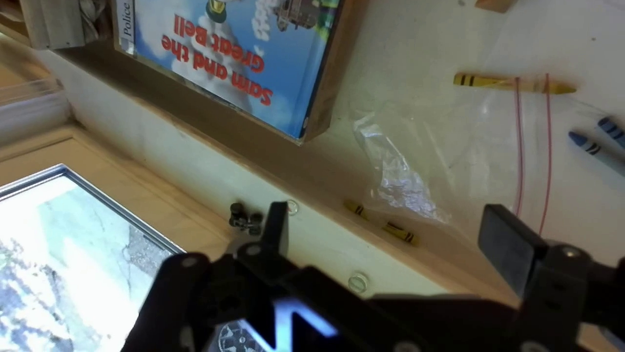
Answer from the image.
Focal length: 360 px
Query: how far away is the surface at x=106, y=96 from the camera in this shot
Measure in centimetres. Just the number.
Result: 41.2
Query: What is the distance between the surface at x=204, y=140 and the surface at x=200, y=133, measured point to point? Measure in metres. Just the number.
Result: 0.015
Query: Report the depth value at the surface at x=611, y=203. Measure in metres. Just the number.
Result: 0.285
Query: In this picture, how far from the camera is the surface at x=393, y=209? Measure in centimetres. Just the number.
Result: 38.2
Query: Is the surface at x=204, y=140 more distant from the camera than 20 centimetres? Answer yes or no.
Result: yes
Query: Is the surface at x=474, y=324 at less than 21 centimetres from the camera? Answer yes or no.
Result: yes
